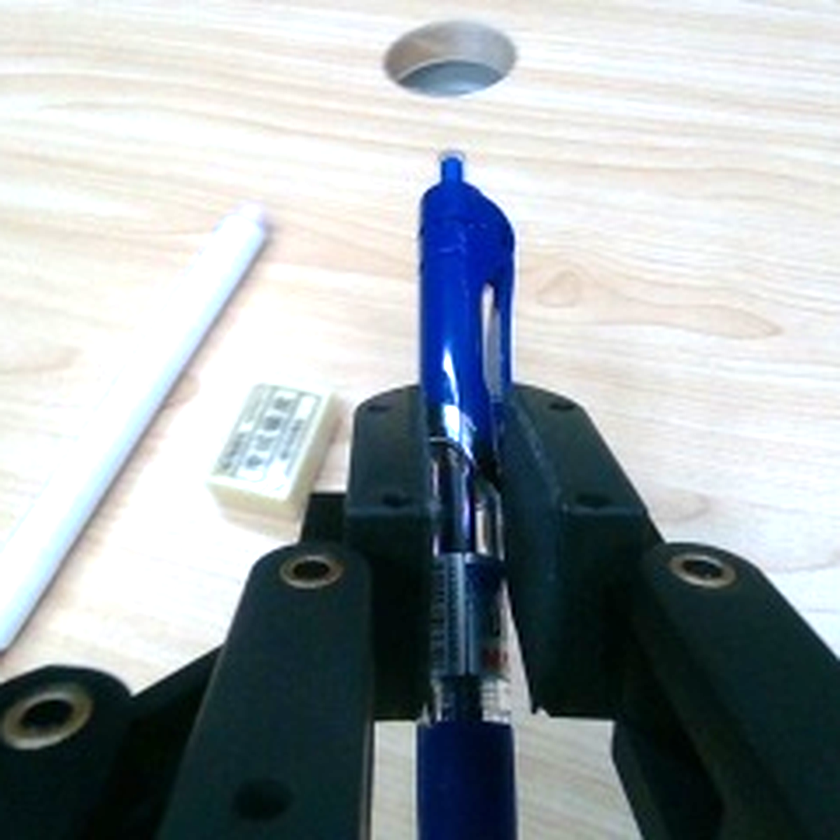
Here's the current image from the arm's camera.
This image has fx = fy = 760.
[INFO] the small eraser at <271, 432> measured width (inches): 0.9
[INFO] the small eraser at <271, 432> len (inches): 1.3
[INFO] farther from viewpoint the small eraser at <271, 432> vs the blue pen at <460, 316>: small eraser
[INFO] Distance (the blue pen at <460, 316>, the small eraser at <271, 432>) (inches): 3.6
